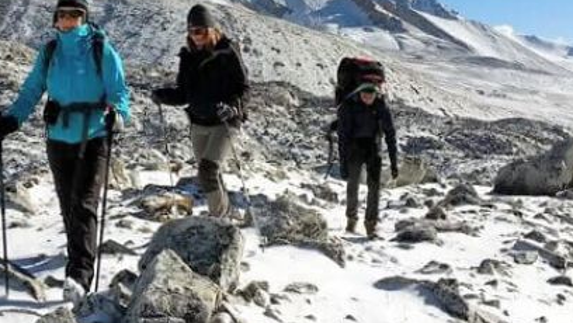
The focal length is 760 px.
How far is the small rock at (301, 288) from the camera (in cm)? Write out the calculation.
Edges: (284, 287), (318, 289)
Physical size ≈ 33.2 cm
Size in pixels = √((318 - 284)² + (289 - 287)²) = 34 px
Distance from the camera = focal length × physical size / size in pixels = 760 × 33.2 / 34 = 742.1 cm
